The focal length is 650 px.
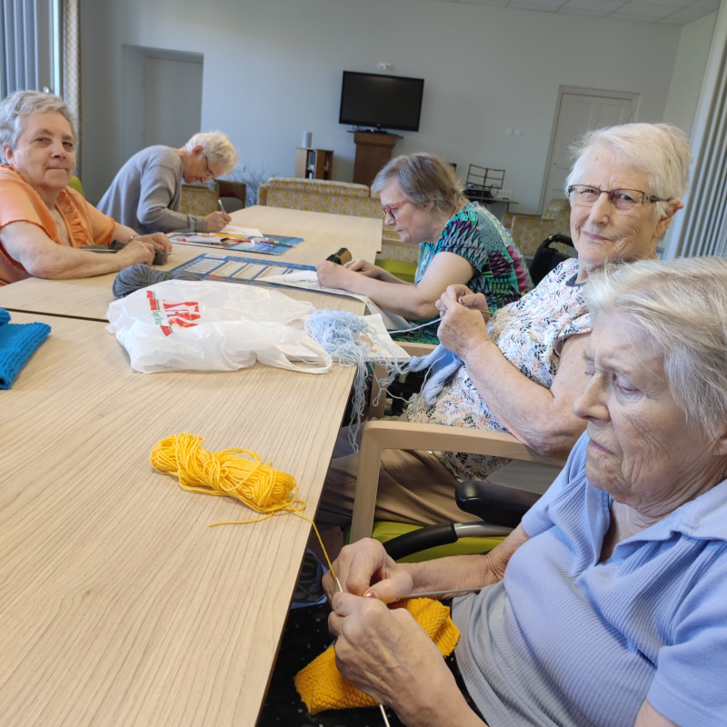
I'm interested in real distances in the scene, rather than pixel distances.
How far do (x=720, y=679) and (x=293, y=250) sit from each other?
248 centimetres

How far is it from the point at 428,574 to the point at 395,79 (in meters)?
9.02

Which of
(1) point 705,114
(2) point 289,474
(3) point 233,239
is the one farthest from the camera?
(1) point 705,114

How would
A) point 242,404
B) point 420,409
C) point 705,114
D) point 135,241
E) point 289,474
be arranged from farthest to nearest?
point 705,114 → point 135,241 → point 420,409 → point 242,404 → point 289,474

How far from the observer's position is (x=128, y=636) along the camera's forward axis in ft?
2.00

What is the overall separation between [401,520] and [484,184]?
8433 millimetres

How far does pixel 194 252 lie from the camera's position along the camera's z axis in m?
2.56

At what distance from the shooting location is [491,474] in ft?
4.98

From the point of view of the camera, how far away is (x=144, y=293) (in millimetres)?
1506

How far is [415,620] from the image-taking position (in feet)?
2.92

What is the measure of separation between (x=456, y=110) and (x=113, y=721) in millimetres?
9664

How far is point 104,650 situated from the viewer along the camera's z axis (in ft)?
1.94

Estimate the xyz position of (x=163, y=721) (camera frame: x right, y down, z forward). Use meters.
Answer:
(-0.16, 0.29, 0.53)

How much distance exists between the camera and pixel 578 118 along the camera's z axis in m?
9.41

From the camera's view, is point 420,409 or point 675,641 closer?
point 675,641

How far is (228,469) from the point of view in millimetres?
881

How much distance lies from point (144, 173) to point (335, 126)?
649 centimetres

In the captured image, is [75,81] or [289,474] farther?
[75,81]

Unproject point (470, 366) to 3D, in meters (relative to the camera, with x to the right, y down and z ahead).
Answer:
(0.25, 0.01, 1.51)

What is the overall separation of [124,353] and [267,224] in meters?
2.32

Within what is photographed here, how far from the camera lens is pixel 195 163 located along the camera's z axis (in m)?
3.62

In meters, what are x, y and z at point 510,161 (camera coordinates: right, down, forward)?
(2.14, -2.95, 9.41)

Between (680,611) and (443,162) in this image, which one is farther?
(443,162)
